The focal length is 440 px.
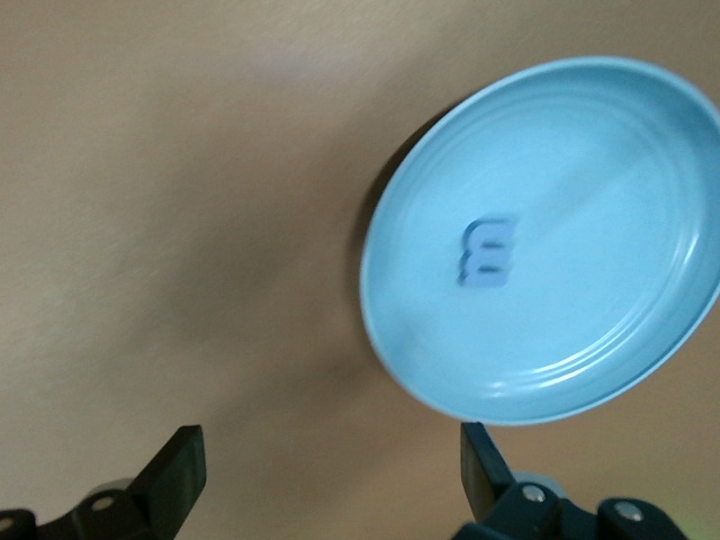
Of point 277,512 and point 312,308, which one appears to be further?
point 277,512

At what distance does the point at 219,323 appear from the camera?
9.53 inches

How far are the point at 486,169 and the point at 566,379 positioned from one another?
142 mm

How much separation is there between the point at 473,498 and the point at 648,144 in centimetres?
19.1

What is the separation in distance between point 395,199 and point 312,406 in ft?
0.471

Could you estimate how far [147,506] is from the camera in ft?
0.366

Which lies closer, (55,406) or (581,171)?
(581,171)

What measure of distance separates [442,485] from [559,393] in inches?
4.45

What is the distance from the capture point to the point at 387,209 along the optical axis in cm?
20.5

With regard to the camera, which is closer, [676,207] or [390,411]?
[676,207]

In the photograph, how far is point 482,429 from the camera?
0.462 feet

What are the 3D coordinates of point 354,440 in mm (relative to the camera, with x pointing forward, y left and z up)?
(287, 5, -111)

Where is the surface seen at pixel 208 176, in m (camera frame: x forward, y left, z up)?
(0.209, 0.074, 0.046)

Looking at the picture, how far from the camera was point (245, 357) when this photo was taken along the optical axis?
0.253m

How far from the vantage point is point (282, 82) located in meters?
0.196

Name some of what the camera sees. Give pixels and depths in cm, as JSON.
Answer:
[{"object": "blue letter", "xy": [489, 251], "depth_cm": 22.7}, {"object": "blue plate", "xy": [630, 338], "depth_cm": 25.8}]

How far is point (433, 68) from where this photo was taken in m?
0.199

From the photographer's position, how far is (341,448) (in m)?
0.289
